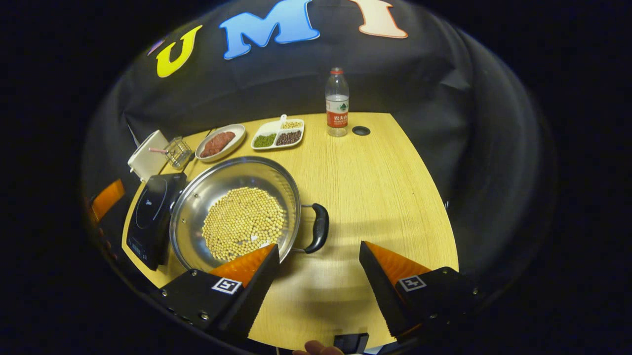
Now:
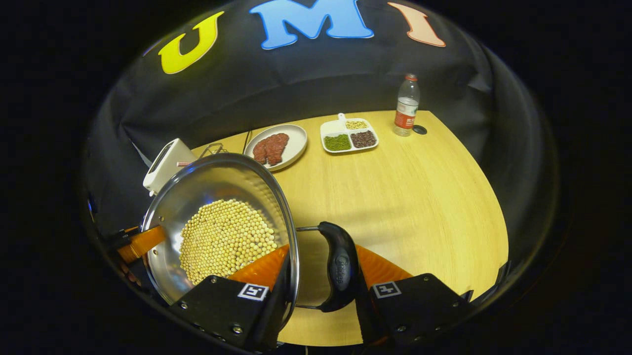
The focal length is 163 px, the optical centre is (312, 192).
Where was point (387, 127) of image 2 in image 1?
[324, 128]
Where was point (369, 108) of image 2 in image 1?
[317, 110]
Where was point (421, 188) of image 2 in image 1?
[323, 187]
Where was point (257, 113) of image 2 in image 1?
[220, 114]
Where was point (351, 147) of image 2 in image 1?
[272, 144]
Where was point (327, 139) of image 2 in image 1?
[259, 137]
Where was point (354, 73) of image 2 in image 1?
[298, 76]
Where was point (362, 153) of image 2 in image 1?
[282, 151]
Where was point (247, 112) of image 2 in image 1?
[213, 112]
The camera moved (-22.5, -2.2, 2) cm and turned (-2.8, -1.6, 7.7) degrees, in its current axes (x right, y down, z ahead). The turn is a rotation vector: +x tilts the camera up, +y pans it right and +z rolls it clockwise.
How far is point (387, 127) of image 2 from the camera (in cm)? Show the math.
Same point in image 1: (324, 128)
Lens distortion: too large to triangulate
Depth ≈ 45.2 cm
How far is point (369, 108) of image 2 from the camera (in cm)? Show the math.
Same point in image 1: (317, 110)
Lens distortion: too large to triangulate
Depth ≈ 49.5 cm
